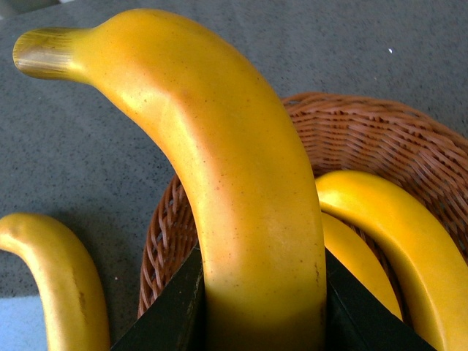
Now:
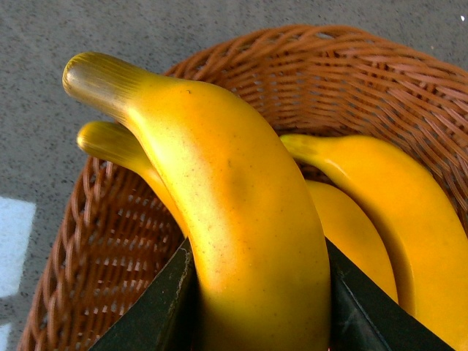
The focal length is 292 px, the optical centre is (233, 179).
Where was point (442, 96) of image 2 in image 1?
[388, 122]
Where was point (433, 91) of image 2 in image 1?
[380, 120]
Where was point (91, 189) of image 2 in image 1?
[156, 259]
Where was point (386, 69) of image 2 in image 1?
[342, 114]
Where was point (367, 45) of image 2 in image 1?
[323, 102]
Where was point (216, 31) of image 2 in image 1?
hidden
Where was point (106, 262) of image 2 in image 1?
hidden
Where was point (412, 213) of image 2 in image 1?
[394, 212]
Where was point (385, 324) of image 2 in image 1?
on the gripper
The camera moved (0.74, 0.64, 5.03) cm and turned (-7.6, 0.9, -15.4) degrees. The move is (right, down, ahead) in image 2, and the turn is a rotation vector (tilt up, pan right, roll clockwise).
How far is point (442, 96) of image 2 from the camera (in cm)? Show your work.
In image 1: (388, 122)
Lens distortion: small
With the camera's turn undone = (388, 122) rotated by (7.6, -0.9, 15.4) degrees = (401, 126)
Disparity in x = 401 - 442 = -41 px
Pixels from centre = 401 - 233 = 168 px
Depth = (focal length * move right - pixels from centre * move ahead) / disparity = (292 * 0.74 - 168 * 5.03) / (-41) = (216.08 - 845.04) / (-41) = -628.96 / (-41) = 15.3 cm
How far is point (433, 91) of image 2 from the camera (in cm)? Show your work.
In image 1: (380, 120)
Lens distortion: small
With the camera's turn undone = (380, 120) rotated by (7.6, -0.9, 15.4) degrees = (394, 122)
Disparity in x = 394 - 433 = -39 px
Pixels from centre = 394 - 233 = 161 px
Depth = (focal length * move right - pixels from centre * move ahead) / disparity = (292 * 0.74 - 161 * 5.03) / (-39) = (216.08 - 809.83) / (-39) = -593.75 / (-39) = 15.2 cm
